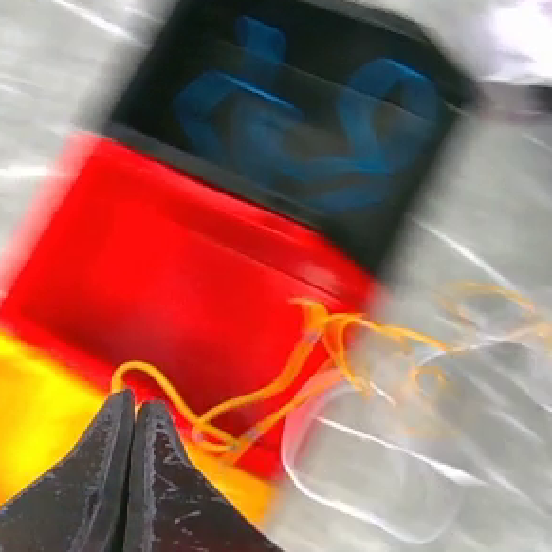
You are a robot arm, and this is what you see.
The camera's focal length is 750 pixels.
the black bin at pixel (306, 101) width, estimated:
0.118 metres
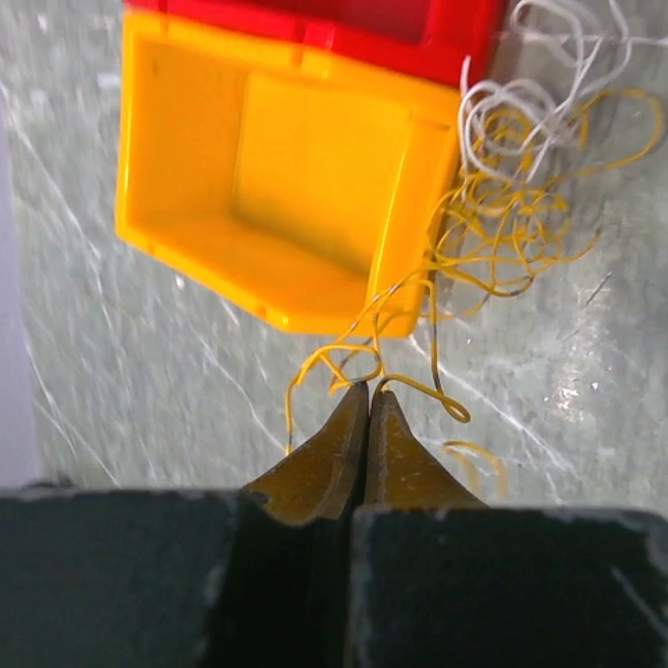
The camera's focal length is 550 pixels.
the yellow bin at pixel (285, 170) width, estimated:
0.122 metres
